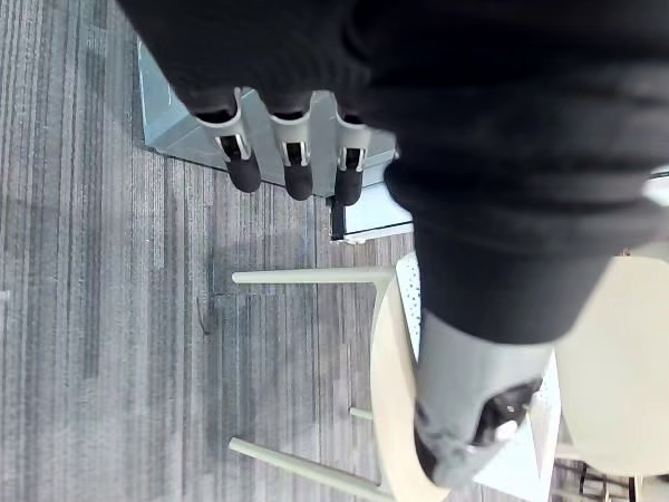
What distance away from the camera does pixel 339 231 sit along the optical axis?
0.99m

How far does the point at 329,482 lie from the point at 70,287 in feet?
1.75

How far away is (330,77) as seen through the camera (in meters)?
0.06

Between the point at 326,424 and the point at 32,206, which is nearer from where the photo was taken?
the point at 32,206

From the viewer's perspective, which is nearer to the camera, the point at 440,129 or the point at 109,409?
the point at 440,129

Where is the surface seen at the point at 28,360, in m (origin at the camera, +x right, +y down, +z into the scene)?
(-0.439, 0.158, 0.475)

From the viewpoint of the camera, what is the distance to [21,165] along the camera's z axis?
502 millimetres

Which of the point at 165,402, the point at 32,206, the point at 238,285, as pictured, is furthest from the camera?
the point at 238,285

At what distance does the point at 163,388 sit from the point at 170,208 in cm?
34.0

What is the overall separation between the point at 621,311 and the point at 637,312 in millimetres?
23

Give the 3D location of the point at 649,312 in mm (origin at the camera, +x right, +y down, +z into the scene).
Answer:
(551, 108, 573)

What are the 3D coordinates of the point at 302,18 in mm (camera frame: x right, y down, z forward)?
(-4, -32, 48)

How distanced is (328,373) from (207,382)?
340 mm

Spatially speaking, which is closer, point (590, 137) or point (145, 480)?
point (590, 137)

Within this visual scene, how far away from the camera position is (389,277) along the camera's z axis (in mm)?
479

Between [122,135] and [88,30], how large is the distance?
17.7cm

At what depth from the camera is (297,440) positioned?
81.4cm

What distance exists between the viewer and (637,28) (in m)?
0.03

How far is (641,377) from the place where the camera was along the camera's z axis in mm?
570

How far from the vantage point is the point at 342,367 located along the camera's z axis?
94.3 centimetres

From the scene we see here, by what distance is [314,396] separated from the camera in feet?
2.84

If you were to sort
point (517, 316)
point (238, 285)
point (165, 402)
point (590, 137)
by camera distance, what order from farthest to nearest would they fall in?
point (238, 285)
point (165, 402)
point (517, 316)
point (590, 137)

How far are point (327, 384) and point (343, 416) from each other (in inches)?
4.60
